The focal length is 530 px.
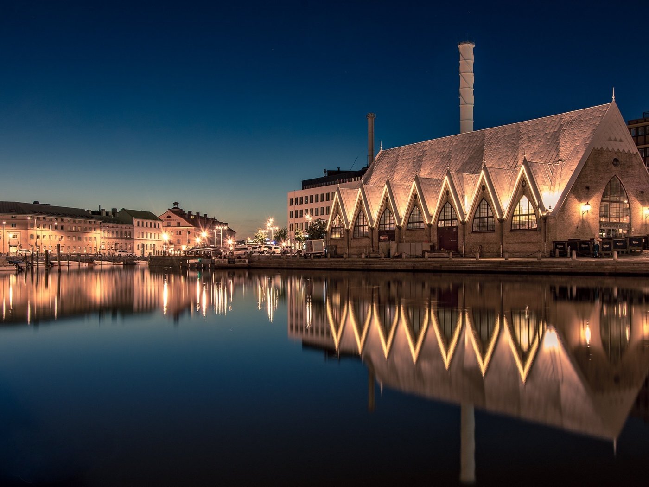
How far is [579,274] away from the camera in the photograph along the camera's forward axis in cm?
3741

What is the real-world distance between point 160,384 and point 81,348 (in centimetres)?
469

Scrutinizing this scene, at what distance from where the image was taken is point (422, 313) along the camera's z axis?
16703mm

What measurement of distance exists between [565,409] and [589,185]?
163 ft

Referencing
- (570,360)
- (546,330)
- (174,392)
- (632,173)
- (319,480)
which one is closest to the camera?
(319,480)

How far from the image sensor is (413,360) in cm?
969

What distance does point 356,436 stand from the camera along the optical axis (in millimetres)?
6012

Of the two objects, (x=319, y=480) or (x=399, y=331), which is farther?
(x=399, y=331)

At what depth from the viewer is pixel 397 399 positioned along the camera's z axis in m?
7.34

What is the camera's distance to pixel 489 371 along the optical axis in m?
8.70

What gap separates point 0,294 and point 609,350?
33.4m

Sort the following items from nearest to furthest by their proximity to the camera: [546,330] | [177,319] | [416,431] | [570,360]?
1. [416,431]
2. [570,360]
3. [546,330]
4. [177,319]

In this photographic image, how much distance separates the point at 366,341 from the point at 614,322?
7.48 metres

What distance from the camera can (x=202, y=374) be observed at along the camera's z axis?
30.7ft

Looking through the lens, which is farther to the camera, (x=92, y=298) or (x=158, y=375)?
(x=92, y=298)

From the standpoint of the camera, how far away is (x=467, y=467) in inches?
204

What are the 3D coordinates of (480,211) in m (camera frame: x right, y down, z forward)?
(16.08, -3.31, 54.97)

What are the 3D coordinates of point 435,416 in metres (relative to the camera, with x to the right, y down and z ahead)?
(1.36, 2.13, 6.57)

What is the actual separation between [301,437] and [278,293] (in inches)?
877

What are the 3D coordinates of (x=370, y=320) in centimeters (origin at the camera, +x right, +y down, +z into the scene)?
(134, 223, 1555)

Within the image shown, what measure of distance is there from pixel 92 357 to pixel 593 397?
30.7ft

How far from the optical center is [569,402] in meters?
6.97

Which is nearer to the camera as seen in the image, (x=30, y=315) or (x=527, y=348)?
(x=527, y=348)
